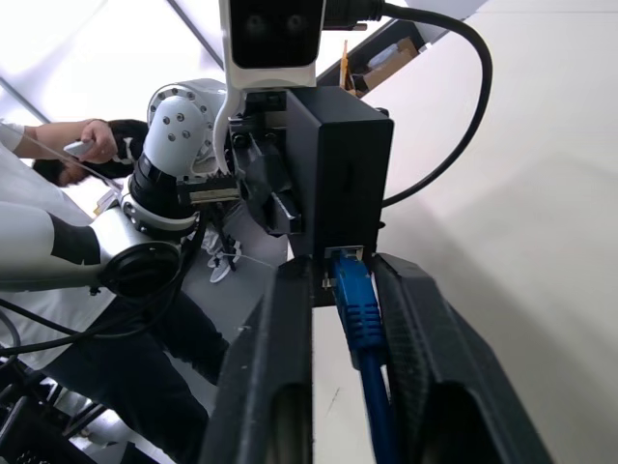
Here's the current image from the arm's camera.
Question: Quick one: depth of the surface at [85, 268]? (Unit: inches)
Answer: Approx. 11.2 inches

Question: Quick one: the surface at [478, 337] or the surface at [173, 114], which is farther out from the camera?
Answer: The surface at [173, 114]

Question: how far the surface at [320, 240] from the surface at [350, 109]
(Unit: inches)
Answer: Approx. 1.3 inches

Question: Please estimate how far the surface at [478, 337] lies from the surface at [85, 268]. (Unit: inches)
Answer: Approx. 11.5 inches

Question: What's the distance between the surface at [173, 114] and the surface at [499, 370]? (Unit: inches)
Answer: Approx. 9.4 inches

